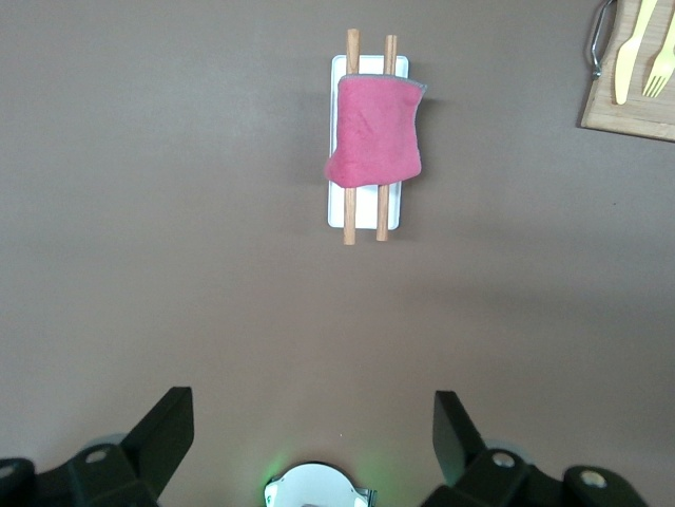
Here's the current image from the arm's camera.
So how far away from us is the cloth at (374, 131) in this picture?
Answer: about 471 millimetres
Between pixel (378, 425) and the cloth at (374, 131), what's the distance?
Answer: about 491 millimetres
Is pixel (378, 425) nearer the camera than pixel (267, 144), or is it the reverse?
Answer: pixel (267, 144)
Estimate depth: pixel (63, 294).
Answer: about 693 millimetres
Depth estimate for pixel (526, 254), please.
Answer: about 612 millimetres
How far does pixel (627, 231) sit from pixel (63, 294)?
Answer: about 903 millimetres
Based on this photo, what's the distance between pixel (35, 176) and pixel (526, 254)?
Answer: about 780 millimetres
